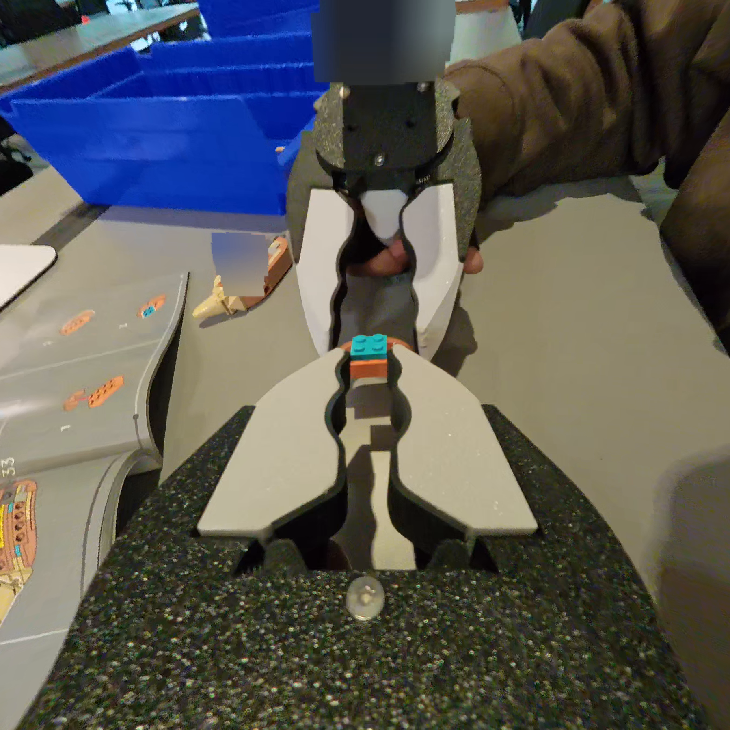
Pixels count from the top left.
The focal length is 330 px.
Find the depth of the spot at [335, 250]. Around 6.9in.
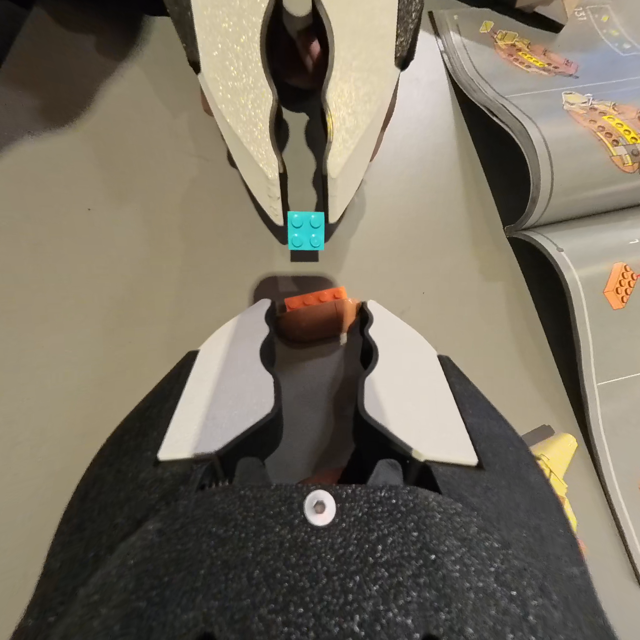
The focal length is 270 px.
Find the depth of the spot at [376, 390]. Around 3.1in.
